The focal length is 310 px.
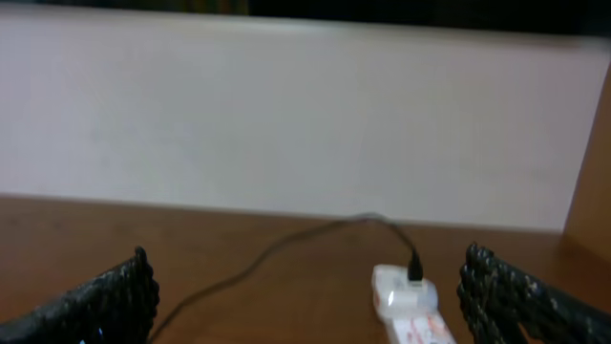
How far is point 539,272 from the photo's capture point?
498 millimetres

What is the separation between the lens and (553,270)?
505 millimetres

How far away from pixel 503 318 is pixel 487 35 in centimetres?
62.2

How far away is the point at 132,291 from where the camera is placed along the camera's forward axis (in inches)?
3.31

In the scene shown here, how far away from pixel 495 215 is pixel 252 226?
1.671 ft

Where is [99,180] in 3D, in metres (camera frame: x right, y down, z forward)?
(-0.426, 0.020, 0.645)

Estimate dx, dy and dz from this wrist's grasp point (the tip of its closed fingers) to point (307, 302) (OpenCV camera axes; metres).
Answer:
(0.007, 0.143, 0.323)

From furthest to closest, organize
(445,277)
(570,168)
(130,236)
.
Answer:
(570,168)
(130,236)
(445,277)

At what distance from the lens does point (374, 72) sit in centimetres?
57.2

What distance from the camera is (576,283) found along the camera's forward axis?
18.72 inches

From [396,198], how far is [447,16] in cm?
36.6

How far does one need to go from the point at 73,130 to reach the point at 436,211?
0.762m

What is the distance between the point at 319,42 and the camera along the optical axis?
0.559m

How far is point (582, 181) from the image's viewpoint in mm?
606

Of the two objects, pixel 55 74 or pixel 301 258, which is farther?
pixel 55 74

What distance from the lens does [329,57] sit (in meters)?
0.566

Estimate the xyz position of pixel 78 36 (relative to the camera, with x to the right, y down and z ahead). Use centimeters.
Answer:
(-41.2, -24.6, 56.4)

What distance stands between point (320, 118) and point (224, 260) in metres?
0.308

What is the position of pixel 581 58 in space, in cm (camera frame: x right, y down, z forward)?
(50.6, -20.2, 55.6)

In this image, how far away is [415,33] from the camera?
21.75 inches

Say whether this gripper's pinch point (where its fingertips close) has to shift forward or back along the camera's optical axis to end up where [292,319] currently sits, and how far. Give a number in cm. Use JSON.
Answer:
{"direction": "forward", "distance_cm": 29.4}

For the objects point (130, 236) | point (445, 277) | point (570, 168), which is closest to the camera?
point (445, 277)

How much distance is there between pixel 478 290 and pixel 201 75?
59.0 centimetres

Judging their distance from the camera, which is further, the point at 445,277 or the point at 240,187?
the point at 240,187

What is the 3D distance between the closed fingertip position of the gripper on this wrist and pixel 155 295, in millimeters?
46

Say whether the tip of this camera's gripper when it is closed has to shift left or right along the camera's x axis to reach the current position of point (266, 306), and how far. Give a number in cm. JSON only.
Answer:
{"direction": "left", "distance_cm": 4.7}

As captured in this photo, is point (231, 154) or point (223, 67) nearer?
point (223, 67)
